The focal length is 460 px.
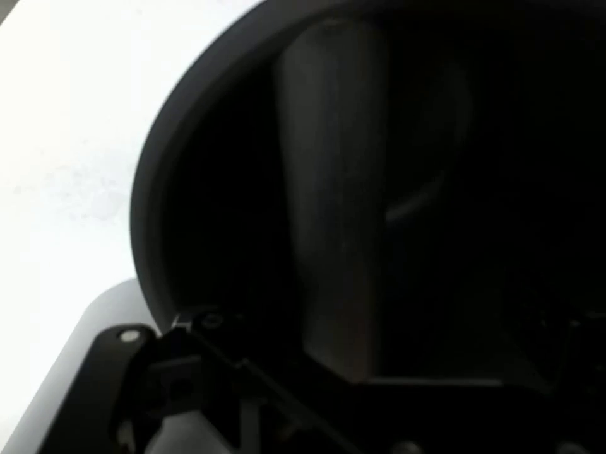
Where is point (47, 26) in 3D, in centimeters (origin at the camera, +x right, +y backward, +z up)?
(-12.2, -21.9, 9.6)

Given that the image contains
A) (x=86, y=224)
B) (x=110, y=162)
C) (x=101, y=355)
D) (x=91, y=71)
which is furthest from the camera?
(x=86, y=224)

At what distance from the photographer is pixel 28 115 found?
0.793 feet

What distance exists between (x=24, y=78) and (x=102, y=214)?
83mm

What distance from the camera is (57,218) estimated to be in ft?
0.902

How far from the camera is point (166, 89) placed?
0.781 feet

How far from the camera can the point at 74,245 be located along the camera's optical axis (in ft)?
0.937

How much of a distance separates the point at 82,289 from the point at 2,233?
5.8 centimetres

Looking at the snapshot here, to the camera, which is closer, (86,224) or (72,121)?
(72,121)

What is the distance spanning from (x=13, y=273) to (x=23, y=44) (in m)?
0.148

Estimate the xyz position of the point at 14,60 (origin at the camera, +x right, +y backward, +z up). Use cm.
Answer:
(-14.3, -22.7, 8.2)

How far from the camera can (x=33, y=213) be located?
0.895 ft

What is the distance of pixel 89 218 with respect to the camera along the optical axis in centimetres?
27.6

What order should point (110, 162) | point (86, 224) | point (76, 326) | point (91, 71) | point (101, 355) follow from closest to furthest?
point (101, 355)
point (91, 71)
point (110, 162)
point (86, 224)
point (76, 326)

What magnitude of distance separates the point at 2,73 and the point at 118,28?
65 mm

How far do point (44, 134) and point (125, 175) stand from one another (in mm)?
46

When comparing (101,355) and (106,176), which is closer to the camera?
(101,355)

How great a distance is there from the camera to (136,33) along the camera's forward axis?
0.223m

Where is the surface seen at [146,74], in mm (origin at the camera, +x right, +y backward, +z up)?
(-79, -233, 77)

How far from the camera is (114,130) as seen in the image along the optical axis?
24.8 cm

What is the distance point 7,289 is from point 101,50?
6.95 inches

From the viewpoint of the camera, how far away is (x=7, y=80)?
0.761ft
